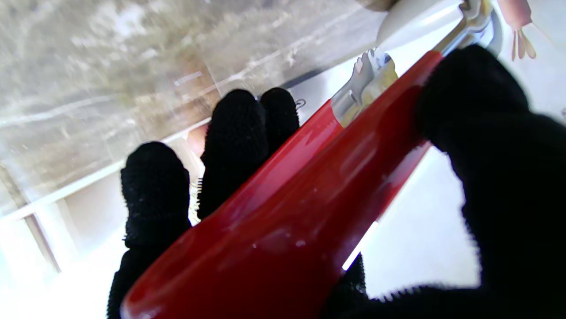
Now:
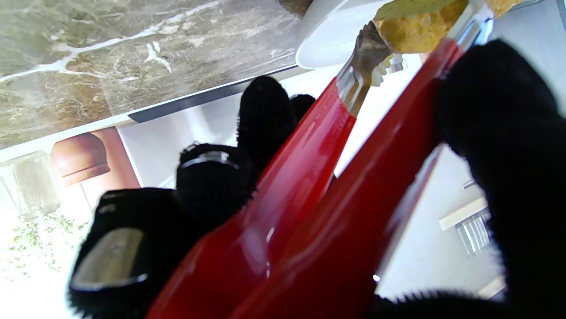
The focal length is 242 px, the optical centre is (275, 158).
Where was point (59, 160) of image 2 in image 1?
[192, 145]
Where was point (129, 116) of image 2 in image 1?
hidden
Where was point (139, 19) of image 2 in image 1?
[295, 37]
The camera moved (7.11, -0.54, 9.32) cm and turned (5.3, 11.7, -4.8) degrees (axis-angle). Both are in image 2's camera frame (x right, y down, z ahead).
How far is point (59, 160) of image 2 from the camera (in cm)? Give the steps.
In image 1: (192, 145)
Lens distortion: small
Without the rotation = (192, 145) rotated by (-5.3, -11.7, 4.8) degrees = (133, 158)
Shift in x = 133 − 59 = 74 px
Pixels from centre = 133 − 275 = -142 px
Depth = (focal length × move right − pixels from centre × move ahead) / shift = (242 × 7.11 − (-142) × 9.32) / 74 = (1720.62 − (-1323.44)) / 74 = 3044.06 / 74 = 41.1 cm
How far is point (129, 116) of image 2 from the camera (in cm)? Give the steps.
In image 1: hidden, so can't triangulate
Depth ≈ 41.4 cm
